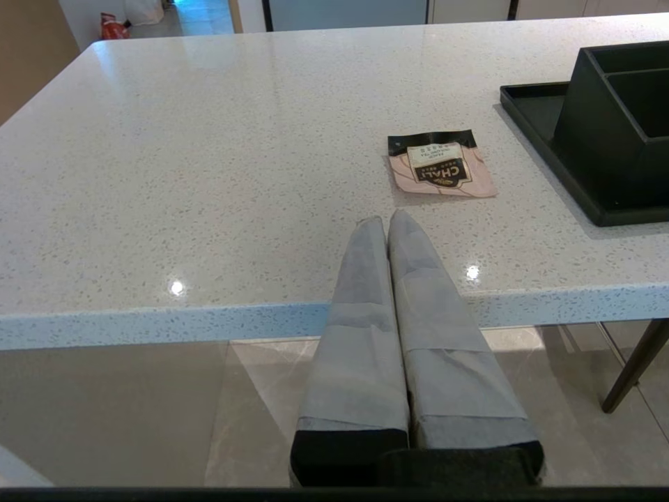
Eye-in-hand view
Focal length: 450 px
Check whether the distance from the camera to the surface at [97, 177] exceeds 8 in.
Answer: yes
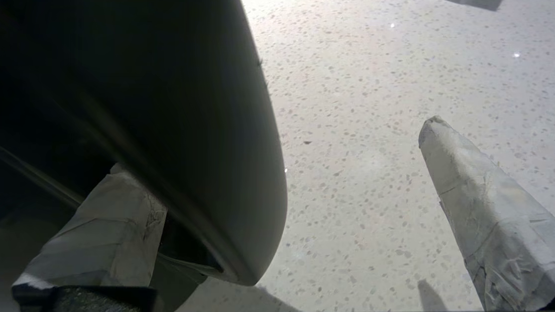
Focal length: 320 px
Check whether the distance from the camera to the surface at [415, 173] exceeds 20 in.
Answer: no
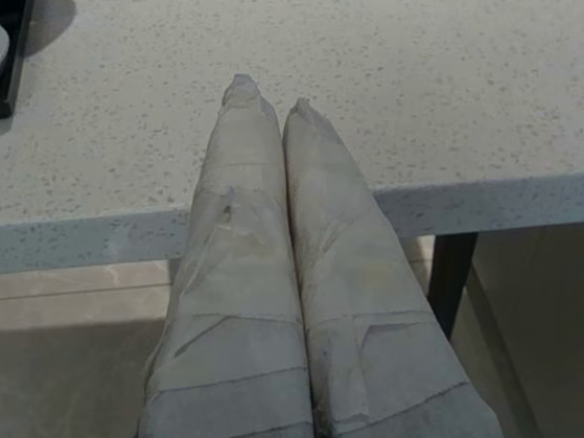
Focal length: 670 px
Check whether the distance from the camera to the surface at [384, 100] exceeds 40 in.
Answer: no
